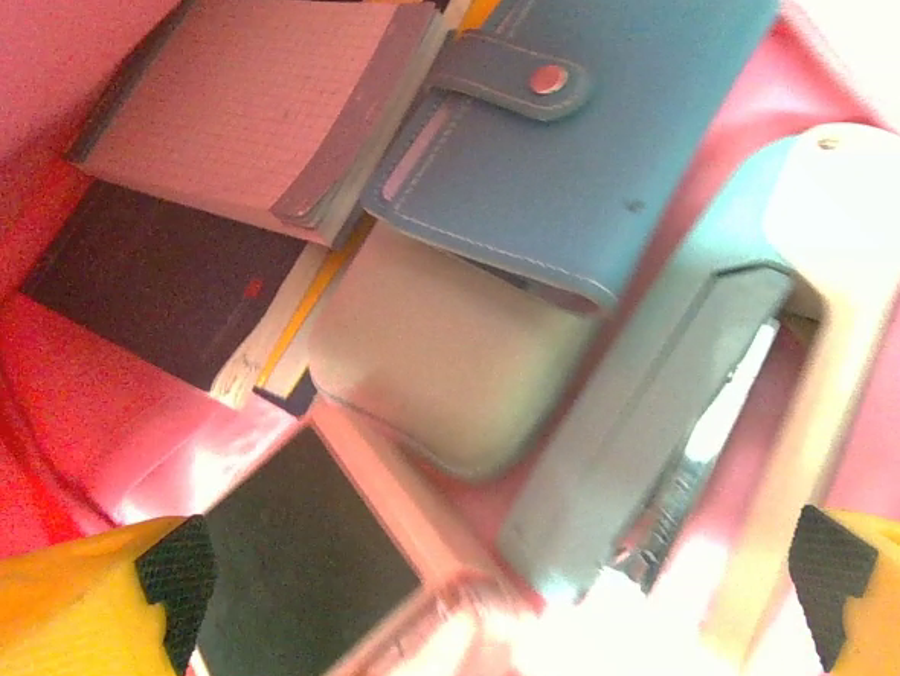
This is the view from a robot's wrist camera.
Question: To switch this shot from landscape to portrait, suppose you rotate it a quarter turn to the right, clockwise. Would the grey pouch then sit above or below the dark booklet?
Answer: Below

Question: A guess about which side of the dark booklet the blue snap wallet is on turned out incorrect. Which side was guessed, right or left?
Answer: Left

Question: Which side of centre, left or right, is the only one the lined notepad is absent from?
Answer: Right

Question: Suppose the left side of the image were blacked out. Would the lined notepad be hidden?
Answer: Yes

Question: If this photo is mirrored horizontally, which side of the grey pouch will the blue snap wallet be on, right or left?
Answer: Left

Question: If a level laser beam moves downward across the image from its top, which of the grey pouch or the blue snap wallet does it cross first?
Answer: The blue snap wallet

